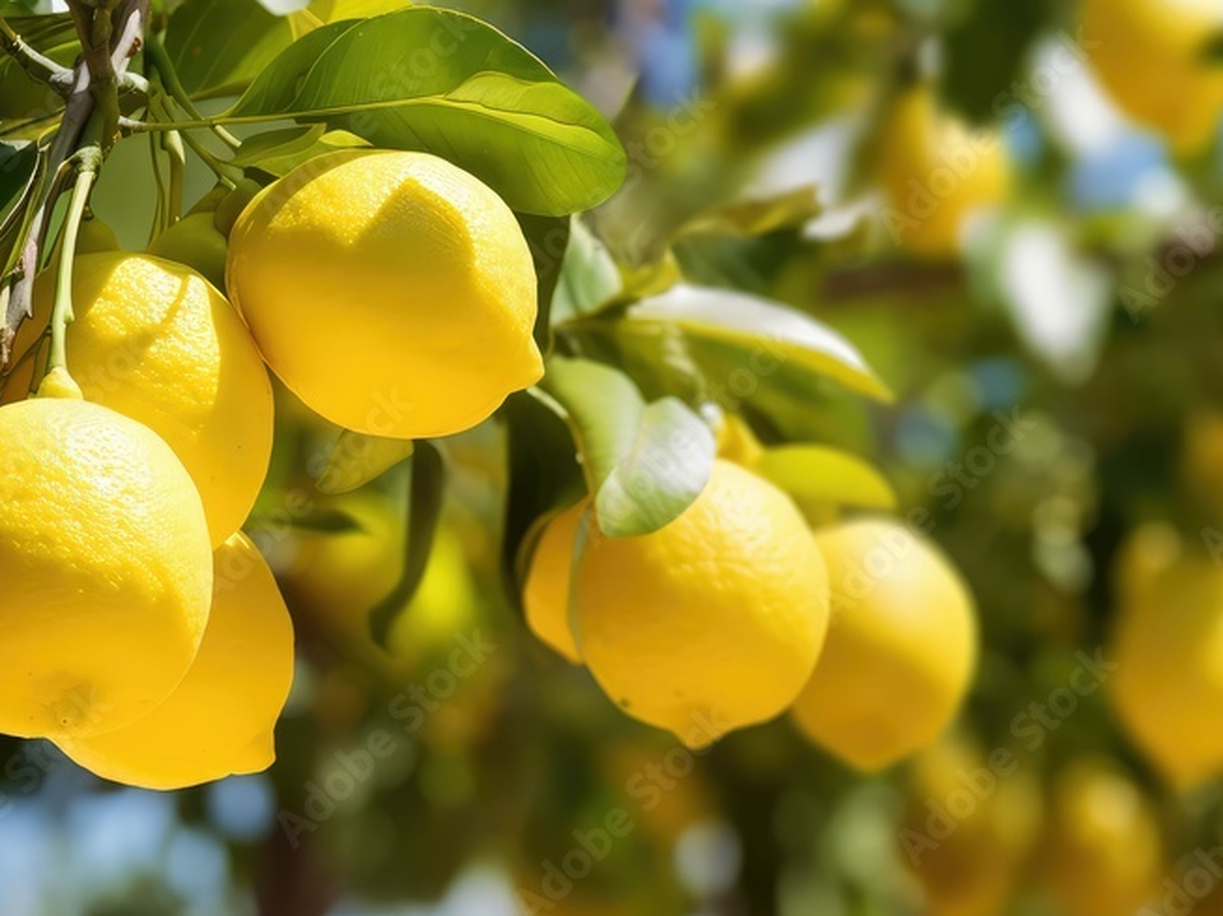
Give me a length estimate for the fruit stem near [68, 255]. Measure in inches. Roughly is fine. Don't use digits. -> two inches
